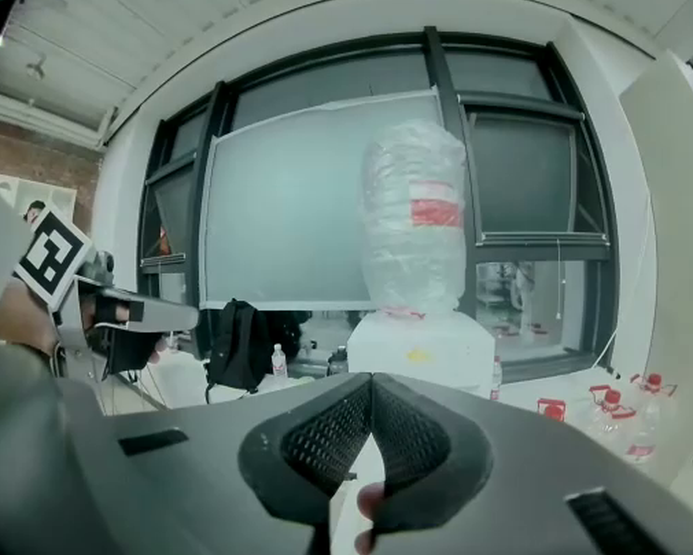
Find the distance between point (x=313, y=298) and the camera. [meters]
1.155 meters
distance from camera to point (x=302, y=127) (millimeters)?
1119 millimeters
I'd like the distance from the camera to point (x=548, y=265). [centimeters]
87.9 centimeters
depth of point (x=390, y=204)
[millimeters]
416 millimeters
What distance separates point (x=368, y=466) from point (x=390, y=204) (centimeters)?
64.0 centimeters
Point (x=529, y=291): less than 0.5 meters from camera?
No
